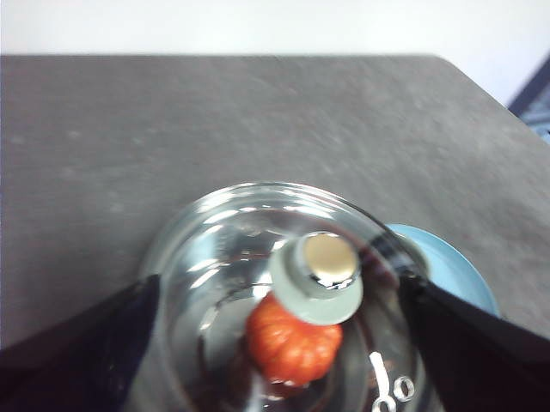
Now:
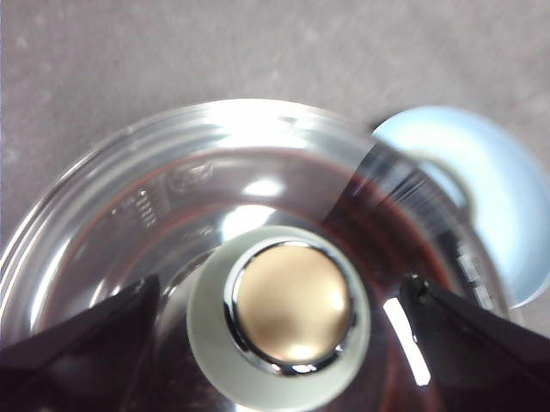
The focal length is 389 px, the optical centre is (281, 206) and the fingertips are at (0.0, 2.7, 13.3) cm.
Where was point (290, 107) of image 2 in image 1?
[324, 193]
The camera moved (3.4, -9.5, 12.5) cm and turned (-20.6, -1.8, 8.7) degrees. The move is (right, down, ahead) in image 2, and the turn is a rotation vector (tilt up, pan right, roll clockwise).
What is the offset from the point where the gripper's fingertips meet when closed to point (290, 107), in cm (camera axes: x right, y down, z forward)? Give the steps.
In image 1: (324, 193)
Lens distortion: small
Without the rotation = (324, 193) rotated by (20.6, 1.8, -8.7) degrees = (327, 37)
Disparity in y = 37 − 107 = -70 px
Pixels from centre = 37 − 206 = -169 px
Depth = (focal length × move down − pixels from centre × move ahead) ÷ disparity = (389 × (-9.5) − (-169) × 12.5) ÷ (-70) = (-3695.5 − (-2112.5)) ÷ (-70) = -1583 ÷ (-70) = 22.6 cm
Right of the camera = (x − centre x) × depth ÷ focal length = (290 − 281) × 22.6 ÷ 389 = 0.5 cm
Down from the camera = (y − centre y) × depth ÷ focal length = (107 − 206) × 22.6 ÷ 389 = -5.8 cm
Offset = (right, down, depth) − fingertips = (0.5, -5.8, 22.6) − (0.0, 2.7, 13.3) = (0.5, -8.5, 9.3) cm
Between the fingers? no
